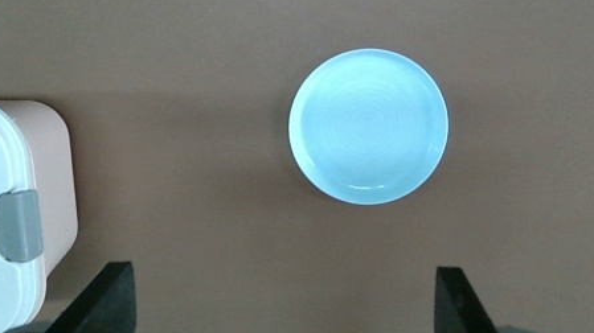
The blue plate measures 0.18 m across.
